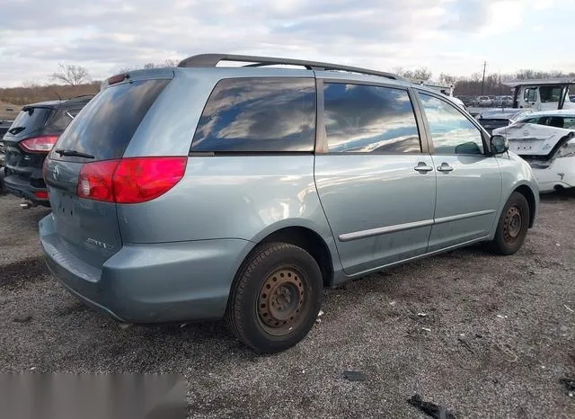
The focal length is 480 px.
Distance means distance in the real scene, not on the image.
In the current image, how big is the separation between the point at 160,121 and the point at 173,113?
0.30 ft

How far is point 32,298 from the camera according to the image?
13.3 ft

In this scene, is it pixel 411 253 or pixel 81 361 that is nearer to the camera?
pixel 81 361

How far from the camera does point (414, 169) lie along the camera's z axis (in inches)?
150

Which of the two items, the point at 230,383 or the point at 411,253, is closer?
the point at 230,383

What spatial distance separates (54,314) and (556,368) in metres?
3.57

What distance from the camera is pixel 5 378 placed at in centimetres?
281

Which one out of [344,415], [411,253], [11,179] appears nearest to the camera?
[344,415]

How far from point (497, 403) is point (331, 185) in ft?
5.26

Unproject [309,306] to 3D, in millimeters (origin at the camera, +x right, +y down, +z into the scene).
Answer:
(148, 650, 3213)

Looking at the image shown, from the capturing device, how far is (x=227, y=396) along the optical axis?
267cm

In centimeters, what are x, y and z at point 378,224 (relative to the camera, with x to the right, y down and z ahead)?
(68, 11, 358)

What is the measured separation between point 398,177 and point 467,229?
4.13 ft

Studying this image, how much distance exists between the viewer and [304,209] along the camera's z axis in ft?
10.00

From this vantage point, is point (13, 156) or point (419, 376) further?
point (13, 156)

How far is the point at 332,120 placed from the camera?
3346 mm

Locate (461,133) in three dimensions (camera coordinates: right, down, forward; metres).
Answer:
(1.62, -0.71, 4.44)

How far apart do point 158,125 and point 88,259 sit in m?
0.90

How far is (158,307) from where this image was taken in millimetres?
2625

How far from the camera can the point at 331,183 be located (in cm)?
321

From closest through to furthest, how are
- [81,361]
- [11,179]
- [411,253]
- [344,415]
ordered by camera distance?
[344,415] → [81,361] → [411,253] → [11,179]

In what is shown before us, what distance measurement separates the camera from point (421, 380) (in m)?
2.81

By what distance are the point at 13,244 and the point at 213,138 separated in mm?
4170
